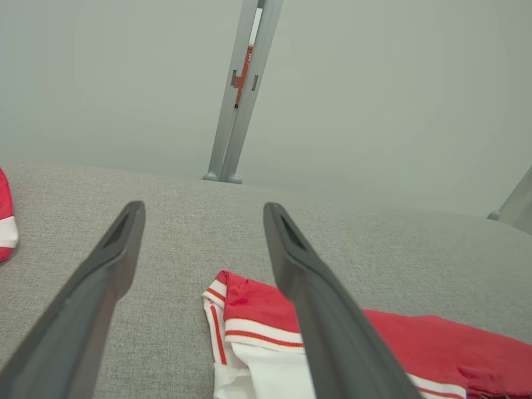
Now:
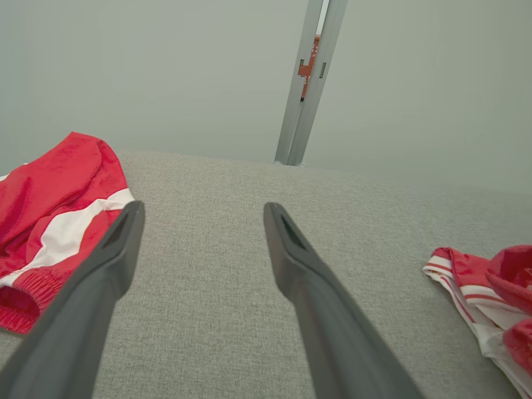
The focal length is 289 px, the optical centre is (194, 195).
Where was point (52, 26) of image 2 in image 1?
out of view
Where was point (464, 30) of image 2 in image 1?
[385, 52]
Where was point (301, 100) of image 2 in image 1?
[235, 107]
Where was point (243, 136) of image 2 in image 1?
[176, 145]
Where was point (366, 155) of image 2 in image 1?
[296, 168]
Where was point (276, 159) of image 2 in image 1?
[209, 173]
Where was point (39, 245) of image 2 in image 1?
out of view
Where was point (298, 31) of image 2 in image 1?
[230, 39]
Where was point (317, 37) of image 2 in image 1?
[250, 46]
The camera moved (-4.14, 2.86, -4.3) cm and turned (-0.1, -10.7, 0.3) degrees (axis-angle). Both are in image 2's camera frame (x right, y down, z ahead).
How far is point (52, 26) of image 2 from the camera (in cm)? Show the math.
Match in image 1: out of view, so can't triangulate
Estimated depth: about 66.6 cm
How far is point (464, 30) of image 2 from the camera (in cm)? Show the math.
Match in image 1: (385, 52)
Lens distortion: too large to triangulate
Estimated depth: about 60.1 cm
